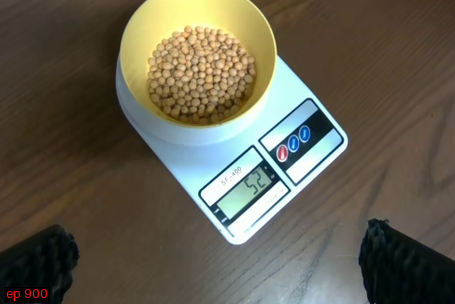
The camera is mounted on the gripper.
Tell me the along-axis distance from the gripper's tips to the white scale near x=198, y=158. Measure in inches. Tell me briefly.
6.5 in forward.

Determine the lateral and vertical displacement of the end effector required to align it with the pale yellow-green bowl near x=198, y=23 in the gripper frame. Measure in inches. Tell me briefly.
That's 0.8 in left and 1.7 in up.

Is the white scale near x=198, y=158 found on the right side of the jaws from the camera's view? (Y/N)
N

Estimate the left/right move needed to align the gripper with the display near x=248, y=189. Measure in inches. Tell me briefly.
That's 1.0 in right.

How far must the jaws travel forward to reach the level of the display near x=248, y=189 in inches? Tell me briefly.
The display near x=248, y=189: 6.1 in.

